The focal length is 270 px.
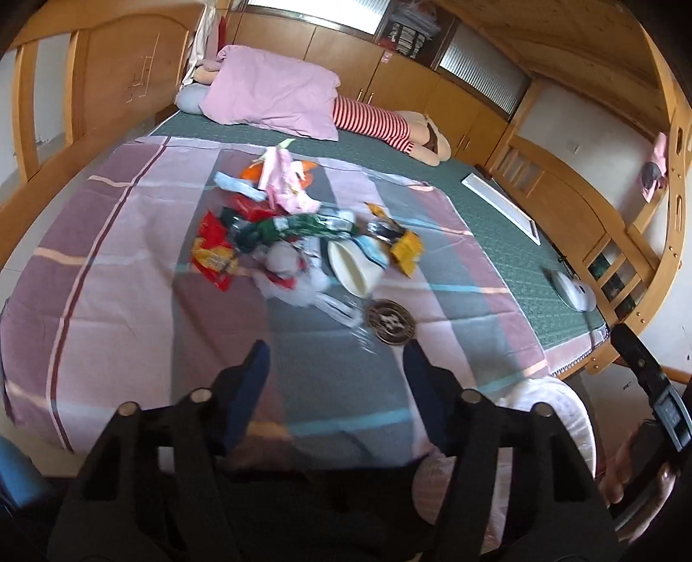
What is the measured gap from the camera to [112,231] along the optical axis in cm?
29.4

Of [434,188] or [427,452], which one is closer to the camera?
[427,452]

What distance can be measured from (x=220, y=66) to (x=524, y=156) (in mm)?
1806

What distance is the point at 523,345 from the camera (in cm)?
44.2

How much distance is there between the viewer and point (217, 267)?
0.308 m

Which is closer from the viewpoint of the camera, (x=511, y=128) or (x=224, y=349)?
(x=224, y=349)

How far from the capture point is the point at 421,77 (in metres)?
1.143

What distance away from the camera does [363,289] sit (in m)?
0.375

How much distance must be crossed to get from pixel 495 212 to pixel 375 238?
0.933 metres

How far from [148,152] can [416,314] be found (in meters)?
0.664

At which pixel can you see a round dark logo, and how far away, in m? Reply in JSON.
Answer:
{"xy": [389, 322], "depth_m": 0.367}

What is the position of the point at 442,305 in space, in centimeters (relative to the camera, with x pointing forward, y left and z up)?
(43.4, -18.5, -4.8)

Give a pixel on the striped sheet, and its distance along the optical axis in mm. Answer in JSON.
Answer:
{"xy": [108, 276], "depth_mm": 250}

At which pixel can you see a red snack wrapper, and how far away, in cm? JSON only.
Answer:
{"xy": [212, 254], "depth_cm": 29.9}

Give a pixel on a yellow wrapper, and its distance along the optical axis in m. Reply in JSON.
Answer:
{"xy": [405, 250], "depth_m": 0.379}

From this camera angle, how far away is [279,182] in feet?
1.287

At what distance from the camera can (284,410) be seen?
24.0 cm

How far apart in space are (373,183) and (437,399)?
0.675 m

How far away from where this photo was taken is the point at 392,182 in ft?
2.440

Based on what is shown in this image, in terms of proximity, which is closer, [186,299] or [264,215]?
[186,299]

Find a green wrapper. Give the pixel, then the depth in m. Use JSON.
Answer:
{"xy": [286, 226], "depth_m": 0.362}

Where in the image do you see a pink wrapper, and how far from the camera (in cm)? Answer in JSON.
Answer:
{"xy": [283, 181], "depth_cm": 39.7}

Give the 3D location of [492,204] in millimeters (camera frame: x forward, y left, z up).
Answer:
(1070, -747, 352)
